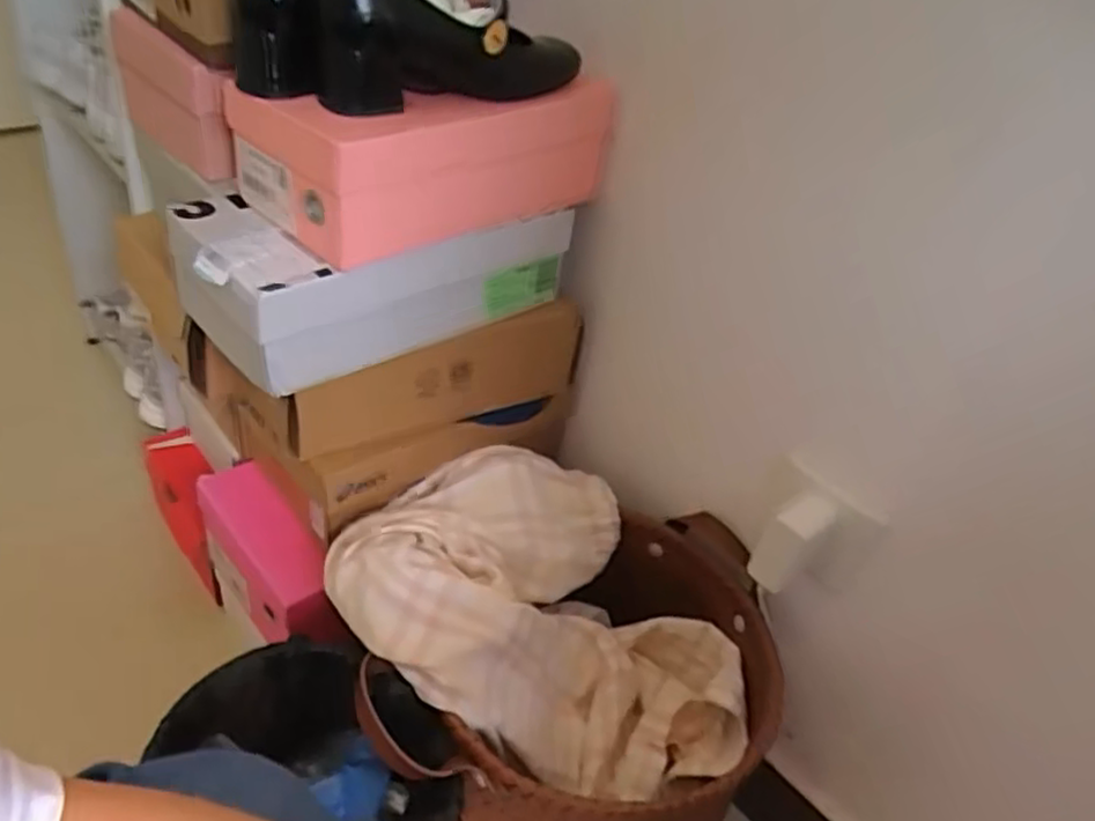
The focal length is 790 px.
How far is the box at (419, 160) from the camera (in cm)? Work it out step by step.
Edge pixels: (236, 175), (604, 167)
Physical span ≈ 30.5 cm
Apparent span = √((604 − 236)² + (175 − 167)²) = 368 px
Depth = focal length × physical span ÷ apparent span = 790 × 30.5 ÷ 368 = 65.5 cm
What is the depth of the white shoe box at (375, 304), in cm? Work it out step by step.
Edge pixels: (173, 268), (558, 289)
Physical span ≈ 33.3 cm
Apparent span = √((558 − 173)² + (289 − 268)²) = 386 px
Depth = focal length × physical span ÷ apparent span = 790 × 33.3 ÷ 386 = 68.2 cm
